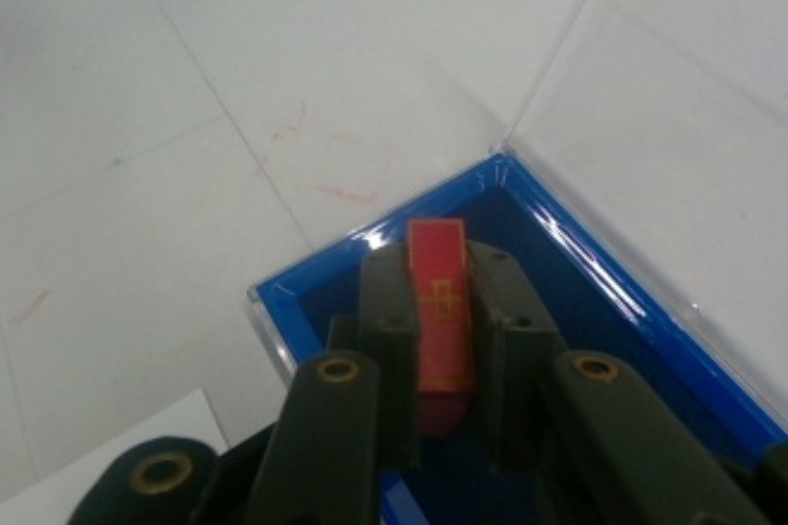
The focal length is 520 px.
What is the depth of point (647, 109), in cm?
18.1
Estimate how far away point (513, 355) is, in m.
0.074
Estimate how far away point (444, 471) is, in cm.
9.6
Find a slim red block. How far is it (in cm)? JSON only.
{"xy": [439, 320], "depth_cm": 9.2}
